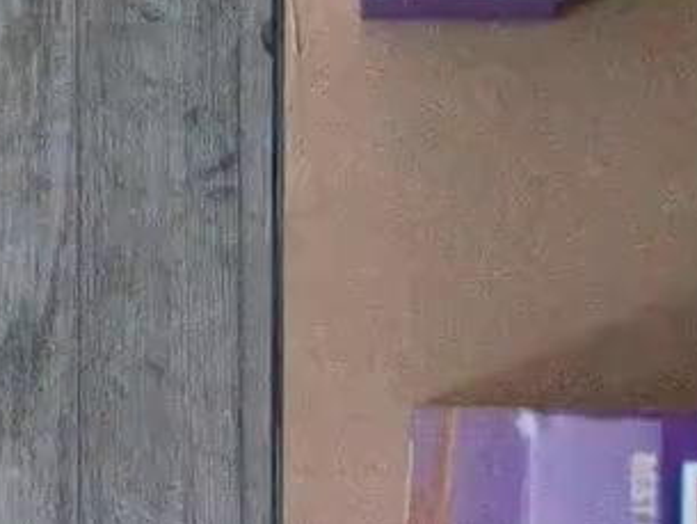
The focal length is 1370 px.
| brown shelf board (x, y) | x=515, y=248 |
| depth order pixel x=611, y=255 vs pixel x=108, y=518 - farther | pixel x=108, y=518 |
